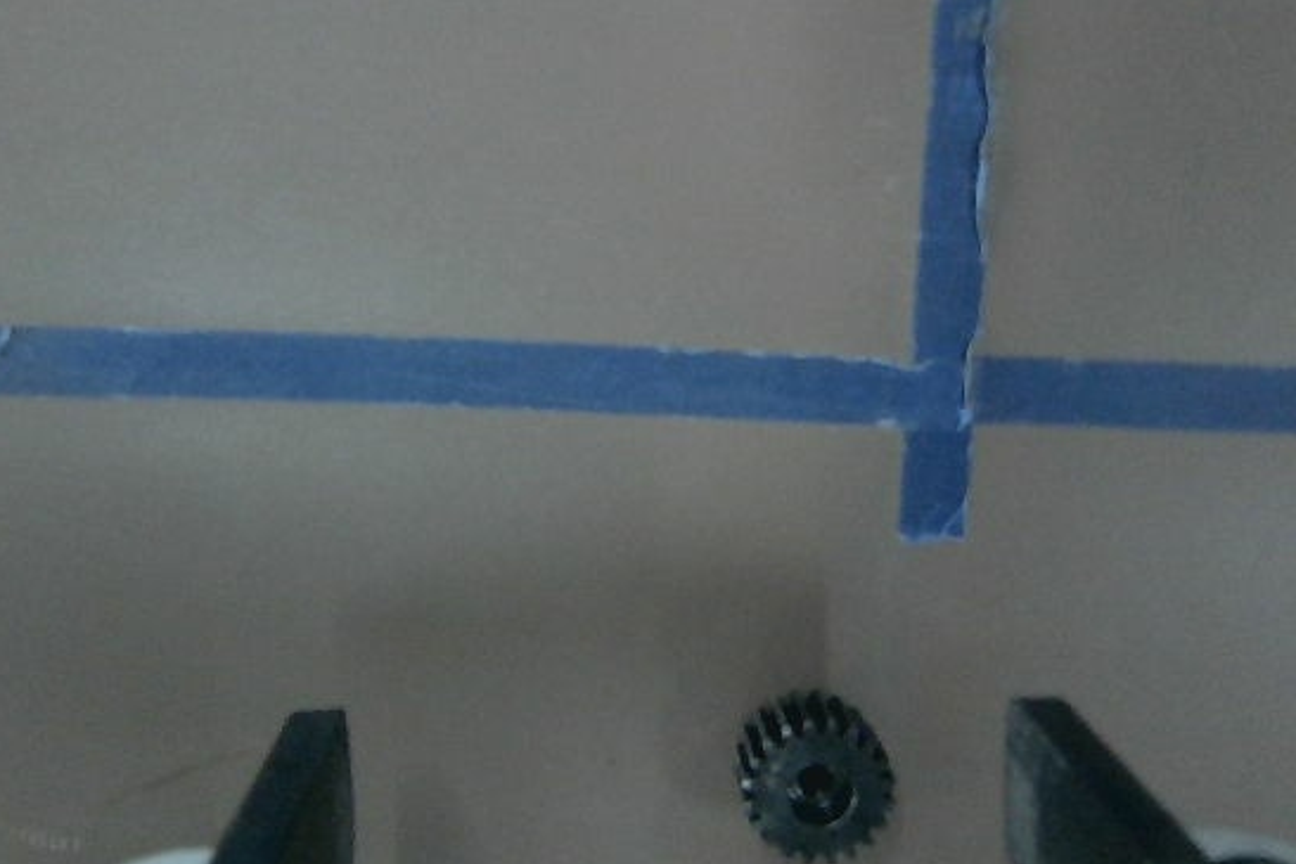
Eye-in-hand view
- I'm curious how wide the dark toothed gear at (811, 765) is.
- That'd be about 2.1 centimetres.
